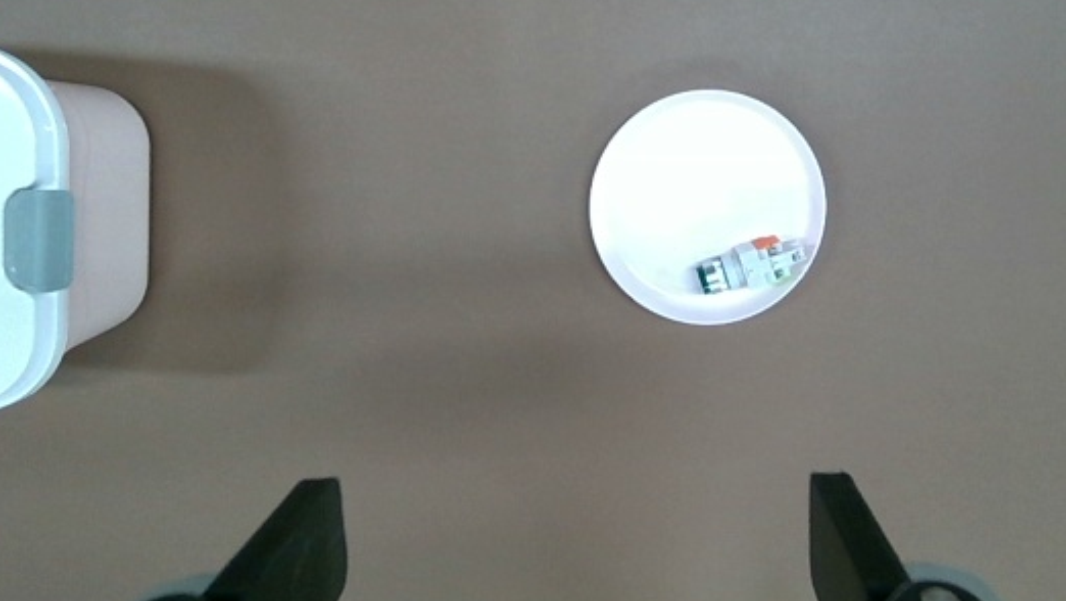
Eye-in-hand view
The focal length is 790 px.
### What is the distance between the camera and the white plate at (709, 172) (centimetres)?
It's roughly 62.6 centimetres from the lens.

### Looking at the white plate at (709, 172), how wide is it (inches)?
I'd put it at 7.3 inches.

